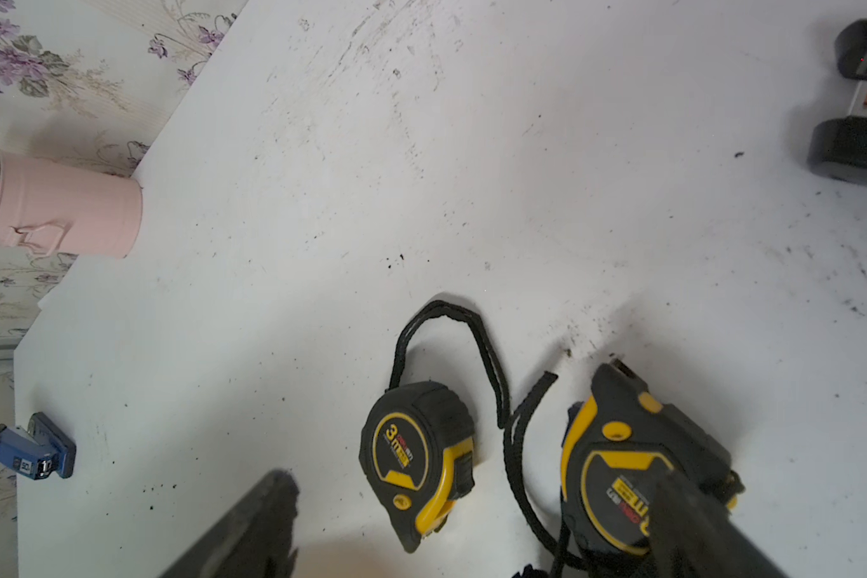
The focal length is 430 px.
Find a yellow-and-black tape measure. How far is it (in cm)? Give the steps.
Location: (416, 446)
Edges: (374, 405), (473, 444)
Size in pixels = sqrt((473 - 374)**2 + (444 - 405)**2) = 106 px
True size ~ 5.7 cm
Depth = focal length * true size / size in pixels = 430 * 5.7 / 106 = 23.1 cm
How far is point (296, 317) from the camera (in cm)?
33.0
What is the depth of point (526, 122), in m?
0.244
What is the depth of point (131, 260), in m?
0.498
